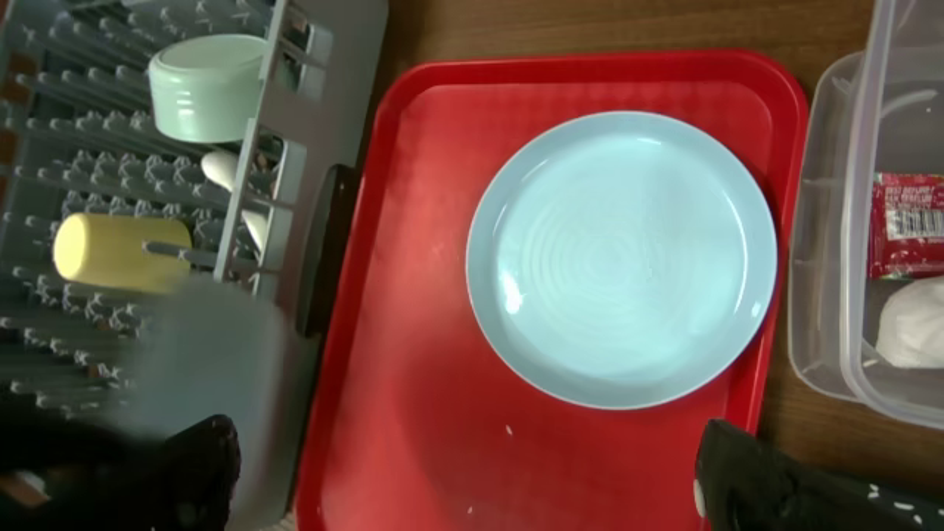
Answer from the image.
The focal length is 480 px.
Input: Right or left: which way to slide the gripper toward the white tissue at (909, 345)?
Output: right
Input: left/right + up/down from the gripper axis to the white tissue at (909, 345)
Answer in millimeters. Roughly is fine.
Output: right by 202 mm, down by 53 mm
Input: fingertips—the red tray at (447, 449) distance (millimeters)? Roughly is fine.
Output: 266 mm
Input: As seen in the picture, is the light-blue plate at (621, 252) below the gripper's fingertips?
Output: no
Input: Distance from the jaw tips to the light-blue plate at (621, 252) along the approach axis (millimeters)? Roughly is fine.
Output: 211 mm
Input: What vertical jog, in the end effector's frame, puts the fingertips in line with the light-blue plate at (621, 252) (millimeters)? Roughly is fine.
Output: down by 50 mm
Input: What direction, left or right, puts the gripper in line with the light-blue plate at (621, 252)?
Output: right
